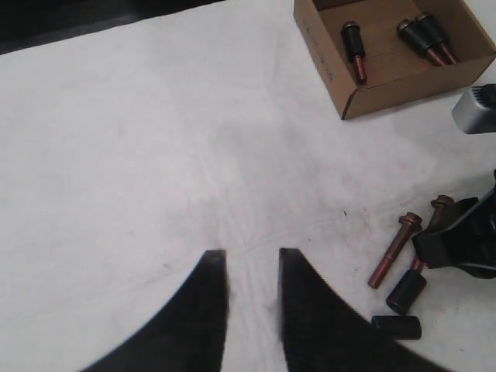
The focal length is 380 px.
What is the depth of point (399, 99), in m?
0.373
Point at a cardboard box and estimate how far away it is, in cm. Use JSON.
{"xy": [415, 75], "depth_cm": 34.1}
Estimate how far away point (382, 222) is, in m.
0.338
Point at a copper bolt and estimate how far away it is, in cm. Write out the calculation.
Pixel: (411, 221)
Endpoints: (369, 278), (416, 215)
Size in the image = √((416 − 369)² + (278 − 215)²) = 79 px
Physical size ≈ 6.8 cm
Depth = focal length × physical size ÷ size in the image = 380 × 6.8 ÷ 79 = 32.7 cm
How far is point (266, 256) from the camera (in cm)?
32.8
